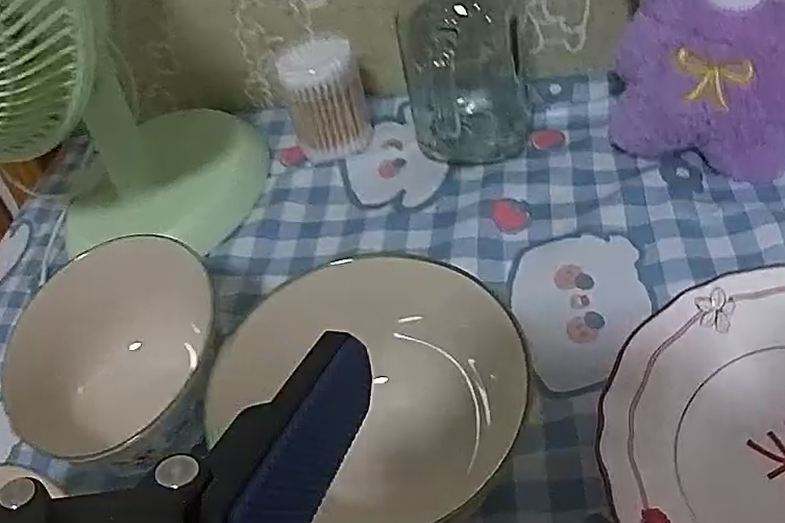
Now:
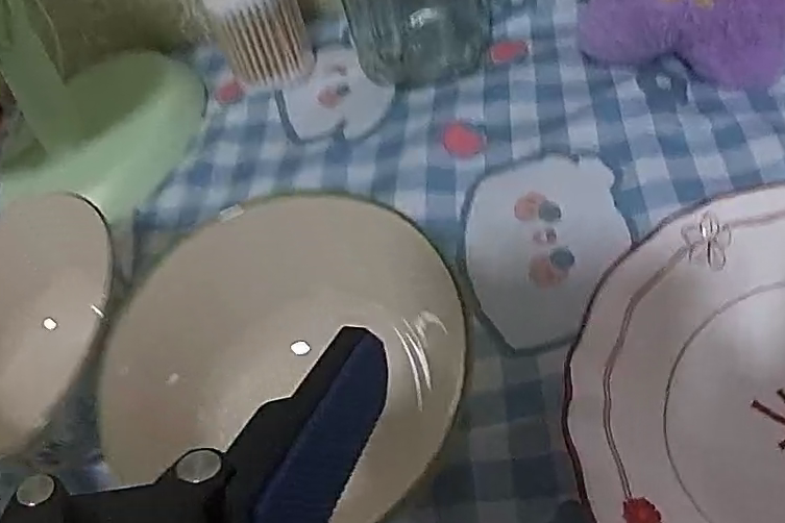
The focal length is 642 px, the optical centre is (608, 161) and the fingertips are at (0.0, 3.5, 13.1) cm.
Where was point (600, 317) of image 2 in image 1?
[627, 368]
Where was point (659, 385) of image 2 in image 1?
[672, 424]
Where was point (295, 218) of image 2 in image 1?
[381, 275]
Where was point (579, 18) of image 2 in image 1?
[610, 111]
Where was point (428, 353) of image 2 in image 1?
[490, 392]
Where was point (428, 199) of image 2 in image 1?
[480, 265]
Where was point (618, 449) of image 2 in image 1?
[639, 471]
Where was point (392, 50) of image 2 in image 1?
[452, 134]
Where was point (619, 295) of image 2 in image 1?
[642, 351]
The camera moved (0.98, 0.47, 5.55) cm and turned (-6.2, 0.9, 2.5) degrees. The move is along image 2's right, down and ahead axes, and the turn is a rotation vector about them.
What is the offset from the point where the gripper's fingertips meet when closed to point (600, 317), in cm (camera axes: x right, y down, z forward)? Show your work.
In image 1: (627, 368)
Lens distortion: too large to triangulate
Depth ~ 21.3 cm
Right of the camera = (x - centre x) * depth / focal length = (600 - 608) * 21.3 / 642 = -0.3 cm
Down from the camera = (y - centre y) * depth / focal length = (317 - 161) * 21.3 / 642 = 5.2 cm
From the fingertips = (right, down, depth) - fingertips = (-0.3, 5.2, 21.3) - (0.0, 3.5, 13.1) = (-0.3, 1.7, 8.2) cm
Would the fingertips close on that exact spot? no
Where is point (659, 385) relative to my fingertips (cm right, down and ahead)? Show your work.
In image 1: (672, 424)
Lens distortion: too large to triangulate
Depth ~ 21.5 cm
Right of the camera ~ 1.8 cm
Down from the camera ~ 7.9 cm
From the fingertips = (right, down, depth) - fingertips = (1.8, 7.9, 21.5) - (0.0, 3.5, 13.1) = (1.8, 4.4, 8.4) cm
Would the fingertips close on that exact spot? no
